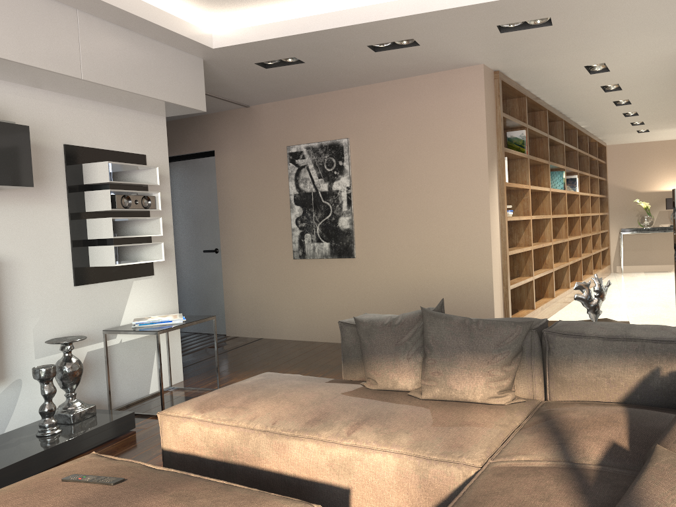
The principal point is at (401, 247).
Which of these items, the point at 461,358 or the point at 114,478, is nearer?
the point at 114,478

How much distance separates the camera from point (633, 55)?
16.3ft

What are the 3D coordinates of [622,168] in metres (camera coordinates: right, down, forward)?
(4.30, -1.55, 11.29)

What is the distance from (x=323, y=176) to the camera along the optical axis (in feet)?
19.0

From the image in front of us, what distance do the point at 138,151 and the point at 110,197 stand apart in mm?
677

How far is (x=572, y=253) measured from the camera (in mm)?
8642

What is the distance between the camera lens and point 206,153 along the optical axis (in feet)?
21.6

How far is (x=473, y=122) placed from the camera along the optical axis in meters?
5.05

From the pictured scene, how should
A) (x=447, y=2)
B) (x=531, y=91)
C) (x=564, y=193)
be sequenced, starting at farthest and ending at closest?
(x=564, y=193), (x=531, y=91), (x=447, y=2)

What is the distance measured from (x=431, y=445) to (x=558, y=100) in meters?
5.56

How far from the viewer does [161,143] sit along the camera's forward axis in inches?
178

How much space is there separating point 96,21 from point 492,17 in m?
2.46

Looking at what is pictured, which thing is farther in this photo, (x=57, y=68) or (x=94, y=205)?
(x=94, y=205)

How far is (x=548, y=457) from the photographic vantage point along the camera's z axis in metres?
1.81

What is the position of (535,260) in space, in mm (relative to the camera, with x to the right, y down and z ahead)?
(1615, 154, 7043)

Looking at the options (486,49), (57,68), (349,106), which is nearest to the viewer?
(57,68)

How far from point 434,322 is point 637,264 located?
32.4 ft

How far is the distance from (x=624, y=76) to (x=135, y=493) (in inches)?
217

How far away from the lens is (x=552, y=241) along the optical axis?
696cm

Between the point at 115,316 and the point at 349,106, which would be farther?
the point at 349,106

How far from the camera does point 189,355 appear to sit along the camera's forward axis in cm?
561

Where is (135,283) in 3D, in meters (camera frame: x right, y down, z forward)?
(-1.93, 0.26, 4.20)

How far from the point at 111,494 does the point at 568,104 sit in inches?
256
